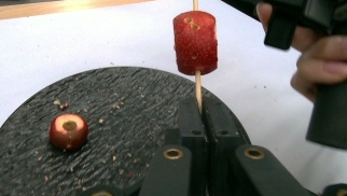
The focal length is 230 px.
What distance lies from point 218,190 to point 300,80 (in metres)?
0.106

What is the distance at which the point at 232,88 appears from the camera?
0.308 metres

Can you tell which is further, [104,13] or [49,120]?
[104,13]

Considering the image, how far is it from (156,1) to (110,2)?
9.6cm

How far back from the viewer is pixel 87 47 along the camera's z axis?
32.2cm

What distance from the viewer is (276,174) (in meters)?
0.060

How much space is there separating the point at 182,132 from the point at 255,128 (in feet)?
0.661

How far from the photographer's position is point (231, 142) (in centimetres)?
7.6

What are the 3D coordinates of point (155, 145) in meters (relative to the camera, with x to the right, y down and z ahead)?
(-0.016, 0.043, 0.210)

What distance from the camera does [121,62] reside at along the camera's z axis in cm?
31.0

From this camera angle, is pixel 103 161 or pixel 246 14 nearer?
pixel 103 161

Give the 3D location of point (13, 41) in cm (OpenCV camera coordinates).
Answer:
(-20.9, -7.4, 30.4)

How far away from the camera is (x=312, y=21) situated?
0.123m

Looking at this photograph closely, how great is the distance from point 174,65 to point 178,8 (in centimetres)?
20.9

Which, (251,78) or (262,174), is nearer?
(262,174)

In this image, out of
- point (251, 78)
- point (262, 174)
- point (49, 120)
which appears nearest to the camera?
point (262, 174)

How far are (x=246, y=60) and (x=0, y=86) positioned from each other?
0.325 metres

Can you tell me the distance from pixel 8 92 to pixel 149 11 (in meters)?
0.289

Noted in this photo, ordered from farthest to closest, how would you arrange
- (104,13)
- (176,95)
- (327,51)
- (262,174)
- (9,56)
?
(104,13), (9,56), (176,95), (327,51), (262,174)

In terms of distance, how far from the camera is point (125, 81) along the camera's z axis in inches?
10.09

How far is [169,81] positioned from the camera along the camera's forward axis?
265 mm

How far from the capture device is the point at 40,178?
0.545 ft

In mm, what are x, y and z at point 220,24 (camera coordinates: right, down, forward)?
(91, -144, 457)
